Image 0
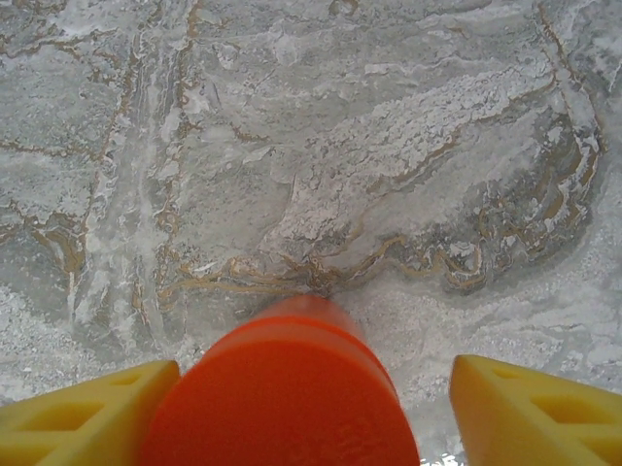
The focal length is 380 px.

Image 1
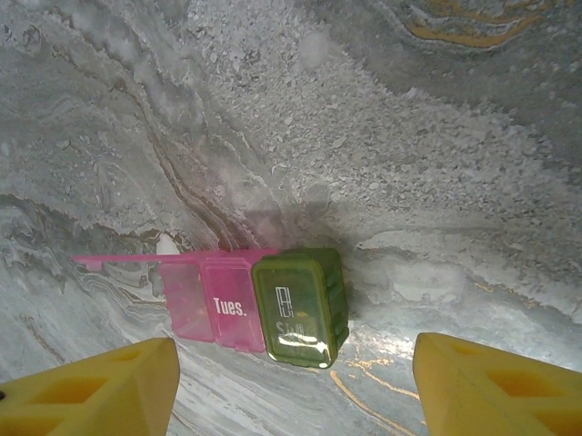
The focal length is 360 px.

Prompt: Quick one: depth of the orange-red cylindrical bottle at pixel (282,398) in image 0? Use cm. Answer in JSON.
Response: {"result_cm": 6.9}

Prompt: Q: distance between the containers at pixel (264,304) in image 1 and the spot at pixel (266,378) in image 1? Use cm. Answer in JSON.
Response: {"result_cm": 6.3}

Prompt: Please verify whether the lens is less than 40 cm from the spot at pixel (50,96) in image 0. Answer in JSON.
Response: {"result": true}

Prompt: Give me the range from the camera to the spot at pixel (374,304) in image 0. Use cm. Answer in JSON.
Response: {"result_cm": 17.5}

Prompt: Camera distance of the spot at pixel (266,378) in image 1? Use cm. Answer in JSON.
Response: {"result_cm": 17.6}

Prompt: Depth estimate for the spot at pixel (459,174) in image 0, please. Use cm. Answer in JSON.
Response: {"result_cm": 17.9}

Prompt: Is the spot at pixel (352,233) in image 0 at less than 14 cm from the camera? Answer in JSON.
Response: {"result": false}

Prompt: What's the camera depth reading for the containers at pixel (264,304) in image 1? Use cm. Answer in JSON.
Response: {"result_cm": 13.3}

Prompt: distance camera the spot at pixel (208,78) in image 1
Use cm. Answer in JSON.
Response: {"result_cm": 15.5}

